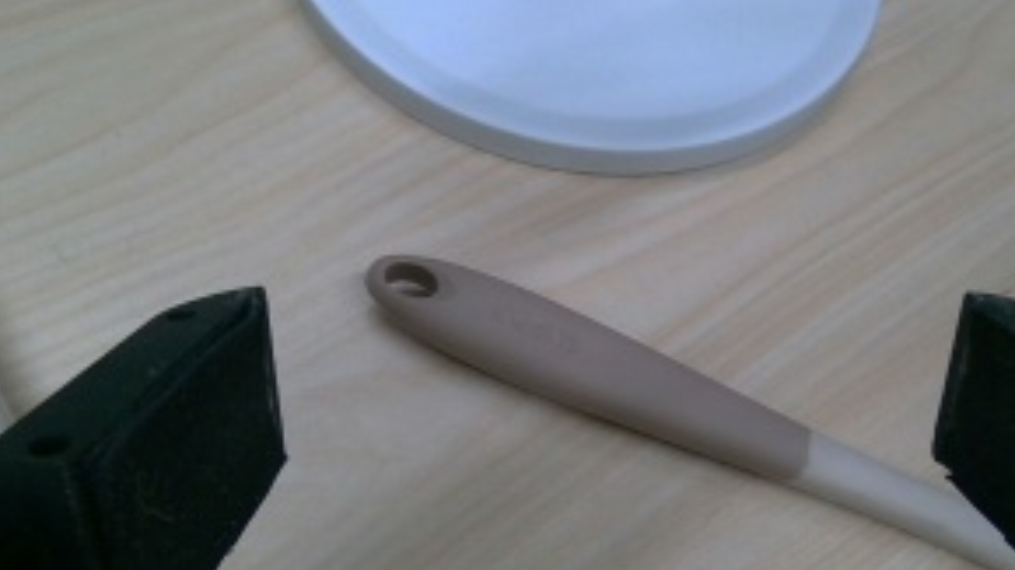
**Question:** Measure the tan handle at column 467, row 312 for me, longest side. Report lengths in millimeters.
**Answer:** 118

